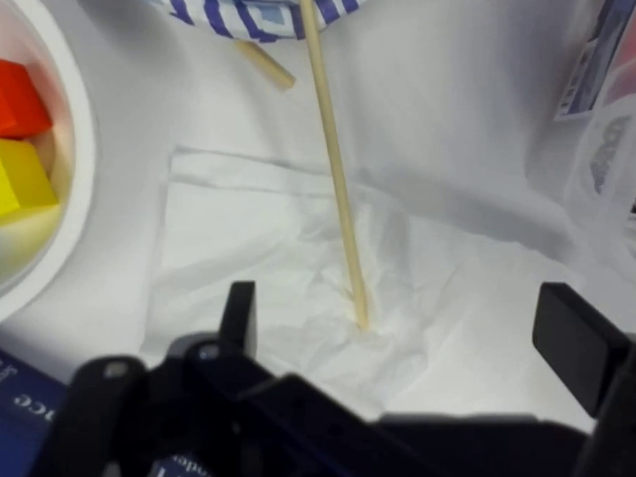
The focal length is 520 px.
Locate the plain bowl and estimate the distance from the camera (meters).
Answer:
(84, 154), 0.184 meters

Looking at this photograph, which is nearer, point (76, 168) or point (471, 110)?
point (76, 168)

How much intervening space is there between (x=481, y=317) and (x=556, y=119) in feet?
0.326

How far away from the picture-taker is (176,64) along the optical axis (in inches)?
9.34

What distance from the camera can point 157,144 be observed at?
241 millimetres

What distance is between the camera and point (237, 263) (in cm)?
24.3

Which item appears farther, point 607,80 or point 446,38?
point 446,38

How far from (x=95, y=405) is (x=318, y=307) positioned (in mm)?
151

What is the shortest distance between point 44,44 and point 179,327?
0.128 m

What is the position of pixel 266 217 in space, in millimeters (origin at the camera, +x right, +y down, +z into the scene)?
(-24, -10, 246)

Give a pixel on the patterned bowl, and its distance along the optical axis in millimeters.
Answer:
(264, 17), 206 millimeters

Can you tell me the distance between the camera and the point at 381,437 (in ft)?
0.267

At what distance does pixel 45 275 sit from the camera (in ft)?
0.616

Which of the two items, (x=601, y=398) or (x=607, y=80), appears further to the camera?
(x=607, y=80)

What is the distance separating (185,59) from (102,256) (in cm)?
10.1

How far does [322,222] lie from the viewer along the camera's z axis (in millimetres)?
252

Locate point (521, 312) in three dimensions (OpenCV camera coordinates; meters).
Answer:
(0.101, 0.037, 0.264)

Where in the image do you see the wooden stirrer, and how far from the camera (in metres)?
(337, 170), 0.230 metres

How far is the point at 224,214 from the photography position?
0.243m

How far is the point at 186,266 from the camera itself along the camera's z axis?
239mm
